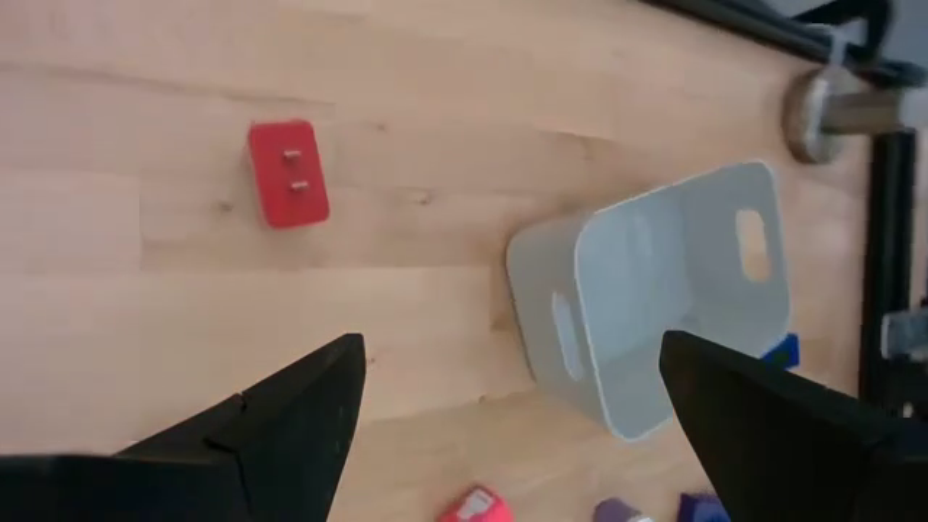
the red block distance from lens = 7.8 inches
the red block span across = 1.1 inches
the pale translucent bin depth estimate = 15.8 inches
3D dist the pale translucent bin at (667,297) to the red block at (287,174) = 12.9 inches
